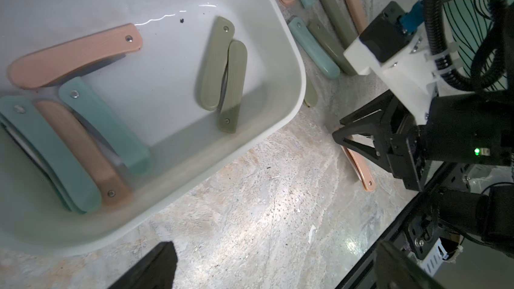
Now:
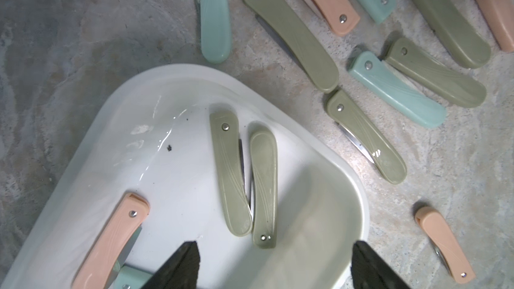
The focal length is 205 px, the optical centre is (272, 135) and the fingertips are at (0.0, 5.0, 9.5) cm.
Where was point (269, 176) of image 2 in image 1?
[240, 76]
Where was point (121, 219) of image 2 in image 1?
[116, 36]
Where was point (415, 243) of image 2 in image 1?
[322, 162]
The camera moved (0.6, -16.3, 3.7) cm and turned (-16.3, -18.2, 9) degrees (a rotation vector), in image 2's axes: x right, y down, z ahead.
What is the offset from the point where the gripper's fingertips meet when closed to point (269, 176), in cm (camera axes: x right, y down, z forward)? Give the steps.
In image 1: (240, 76)
Lens distortion: small
With the camera's turn undone = (240, 76) rotated by (16.3, 18.2, -9) degrees = (291, 7)
Disparity in y = 7 - 176 = -169 px
Pixels from centre = 7 - 135 = -128 px
Depth = (focal length * move down - pixels from centre * move ahead) / disparity = (205 * (-16.3) - (-128) * 3.7) / (-169) = (-3341.5 - (-473.6)) / (-169) = -2867.9 / (-169) = 17.0 cm
Right of the camera: about -0.3 cm
Down from the camera: about 3.2 cm
From the fingertips = (right, down, depth) - fingertips = (-0.3, 3.2, 17.0) - (0.0, 5.0, 9.5) = (-0.3, -1.8, 7.5) cm
Would closing now pinch that exact spot? no
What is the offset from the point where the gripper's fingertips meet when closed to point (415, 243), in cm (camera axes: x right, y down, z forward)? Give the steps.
In image 1: (322, 162)
Lens distortion: small
With the camera's turn undone = (322, 162) rotated by (16.3, 18.2, -9) degrees = (400, 87)
Disparity in y = 87 - 243 = -156 px
Pixels from centre = 87 - 135 = -48 px
Depth = (focal length * move down - pixels from centre * move ahead) / disparity = (205 * (-16.3) - (-48) * 3.7) / (-156) = (-3341.5 - (-177.6)) / (-156) = -3163.9 / (-156) = 20.3 cm
Right of the camera: about 14.3 cm
Down from the camera: about 10.1 cm
From the fingertips = (right, down, depth) - fingertips = (14.3, 10.1, 20.3) - (0.0, 5.0, 9.5) = (14.3, 5.1, 10.8) cm
Would closing now pinch that exact spot? no
